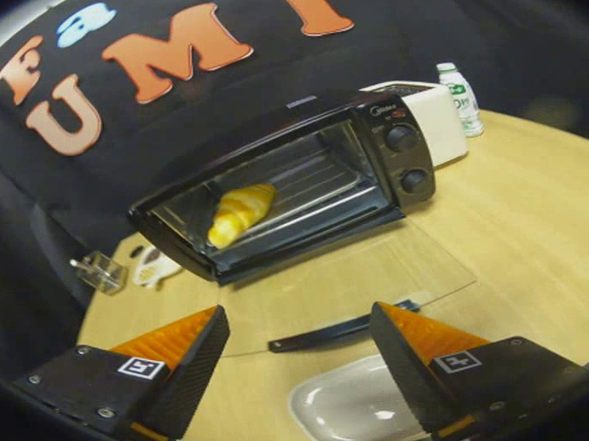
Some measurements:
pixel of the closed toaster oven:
not in frame
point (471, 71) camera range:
67.5 centimeters
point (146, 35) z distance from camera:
52.8 centimeters
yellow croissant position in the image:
(240, 214)
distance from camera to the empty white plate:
18.4 centimeters
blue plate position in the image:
no blue plate in this image
